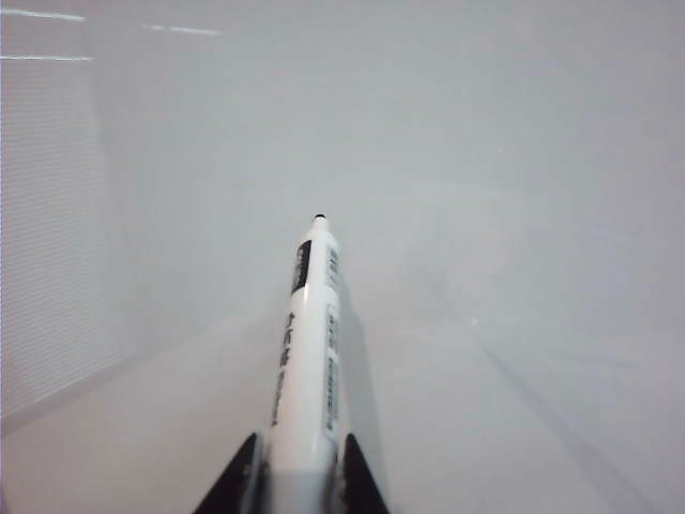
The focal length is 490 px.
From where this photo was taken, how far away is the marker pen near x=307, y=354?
Around 11.6 centimeters
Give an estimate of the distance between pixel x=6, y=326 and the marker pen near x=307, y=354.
Around 46.4 centimeters
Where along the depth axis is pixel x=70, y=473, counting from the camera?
Around 46.8 centimeters
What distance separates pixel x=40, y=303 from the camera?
Around 46.5 centimeters
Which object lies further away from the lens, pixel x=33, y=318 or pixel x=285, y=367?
Pixel x=33, y=318
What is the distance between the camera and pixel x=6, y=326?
Around 45.7 centimeters
